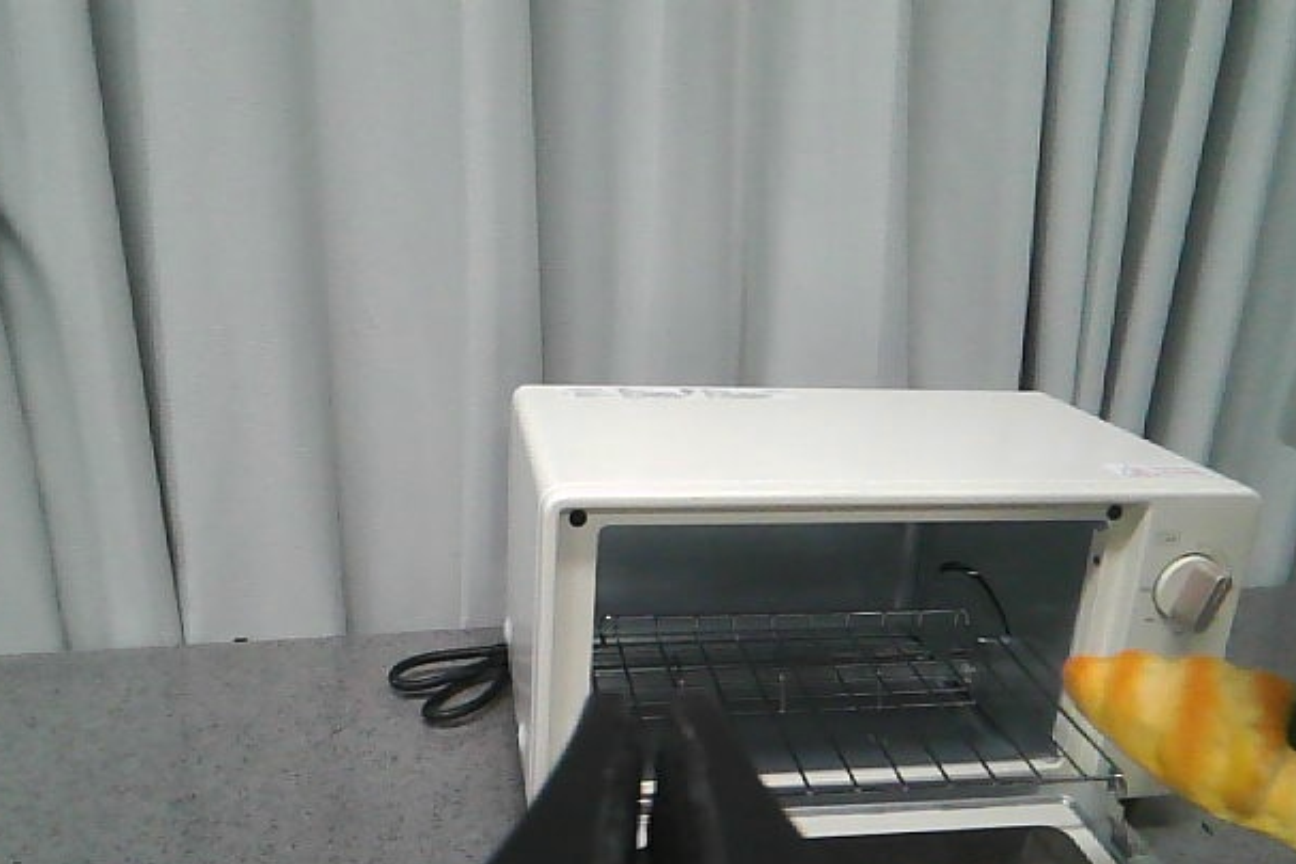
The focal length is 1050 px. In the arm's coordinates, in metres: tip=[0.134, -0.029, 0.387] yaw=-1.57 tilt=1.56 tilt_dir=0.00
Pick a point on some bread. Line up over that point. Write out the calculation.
Bread: at (1200, 724)
Spot straight below the gripper: below the picture
Error right in the picture ~ 0.205 m
Error up in the picture ~ 0.215 m
Picture right, in the arm's axes = (cos(yaw), sin(yaw)) = (cos(-1.57), sin(-1.57)) = (0.001, -1.000)
Picture up, in the arm's axes = (-sin(yaw), cos(yaw)) = (1.000, 0.001)
Move = error right * picture right + error up * picture up = 0.205 * (0.001, -1.000) + 0.215 * (1.000, 0.001) = (0.215, -0.205) m
New position = tip + move = (0.134, -0.029) + (0.215, -0.205) = (0.349, -0.234) m
Distance to move = sqrt(0.215**2 + (-0.205)**2) = 0.297 m
Lined up already (within 0.02 m)? 0.297 >= 0.02, so no
